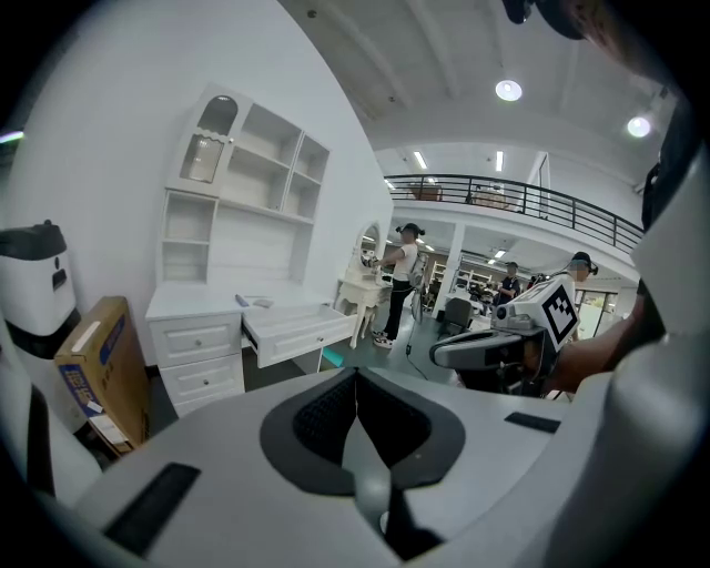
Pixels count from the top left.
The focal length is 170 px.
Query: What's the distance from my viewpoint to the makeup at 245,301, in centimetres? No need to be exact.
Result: From the viewpoint of this photo, the makeup at 245,301 is 77 cm away.
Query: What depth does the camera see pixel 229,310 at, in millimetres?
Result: Pixel 229,310 sits 631 mm from the camera.
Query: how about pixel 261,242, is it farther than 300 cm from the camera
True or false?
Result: false
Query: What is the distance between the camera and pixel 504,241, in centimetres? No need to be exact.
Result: Pixel 504,241 appears at a camera distance of 372 cm.
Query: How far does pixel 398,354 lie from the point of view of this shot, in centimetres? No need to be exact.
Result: The camera sees pixel 398,354 at a depth of 207 cm.
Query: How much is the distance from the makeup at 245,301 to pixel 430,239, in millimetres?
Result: Taking depth into account, the makeup at 245,301 and pixel 430,239 are 5129 mm apart.
